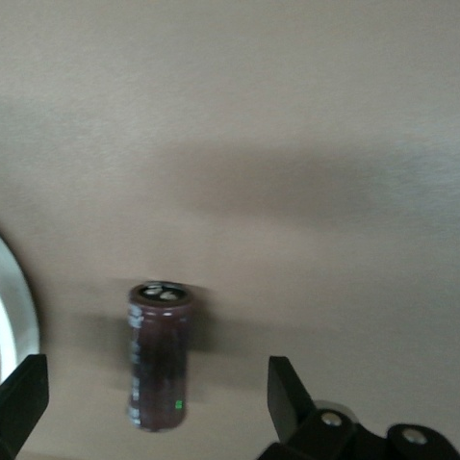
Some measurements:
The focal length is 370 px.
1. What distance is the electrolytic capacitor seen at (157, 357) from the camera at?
16.0 centimetres.
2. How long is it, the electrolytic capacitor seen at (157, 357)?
6.7 centimetres.
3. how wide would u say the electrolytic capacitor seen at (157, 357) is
2.5 centimetres.
